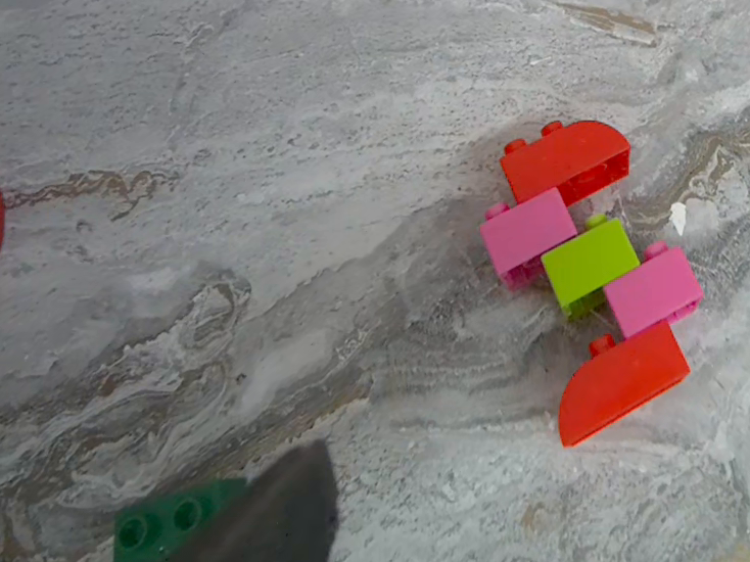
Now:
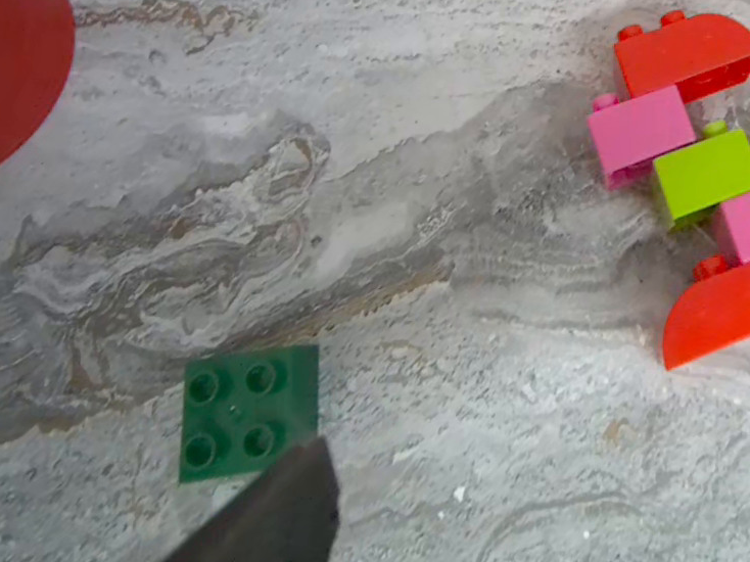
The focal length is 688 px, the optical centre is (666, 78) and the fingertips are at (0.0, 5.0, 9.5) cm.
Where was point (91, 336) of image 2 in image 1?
[23, 504]
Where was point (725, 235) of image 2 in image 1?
[614, 316]
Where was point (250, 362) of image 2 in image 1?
[178, 501]
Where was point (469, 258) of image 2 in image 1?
[386, 372]
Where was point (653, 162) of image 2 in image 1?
[541, 259]
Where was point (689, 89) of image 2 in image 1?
[572, 189]
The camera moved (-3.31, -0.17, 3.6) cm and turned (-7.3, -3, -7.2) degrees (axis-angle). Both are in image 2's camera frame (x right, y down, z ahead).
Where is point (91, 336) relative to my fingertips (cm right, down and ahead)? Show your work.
Match in image 1: (23, 504)
Lens distortion: small, but non-square pixels can throw off triangulation
Estimated depth ≈ 22.4 cm
Right of the camera ≈ -18.8 cm
Down from the camera ≈ 7.9 cm
From the fingertips = (right, down, depth) − fingertips = (-18.8, 7.9, 22.4) − (0.0, 5.0, 9.5) = (-18.8, 2.9, 12.9) cm
Would closing now pinch that exact spot? no
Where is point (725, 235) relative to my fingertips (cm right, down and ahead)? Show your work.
Match in image 1: (614, 316)
Lens distortion: small
Corrected for the turn = (614, 316) rotated by (7.3, 3, 7.2) degrees = (628, 215)
Parallax in x = 628 − 725 = -97 px
Pixels from centre = 628 − 666 = -38 px
Depth = (focal length × move right − pixels from centre × move ahead) / parallax = (688 × (-3.31) − (-38) × 3.6) / (-97) = (-2277.28 − (-136.8)) / (-97) = -2140.48 / (-97) = 22.1 cm
Right of the camera ≈ 1.9 cm
Down from the camera ≈ 4.7 cm
From the fingertips = (right, down, depth) − fingertips = (1.9, 4.7, 22.1) − (0.0, 5.0, 9.5) = (1.9, -0.3, 12.6) cm
Would closing now pinch that exact spot? no
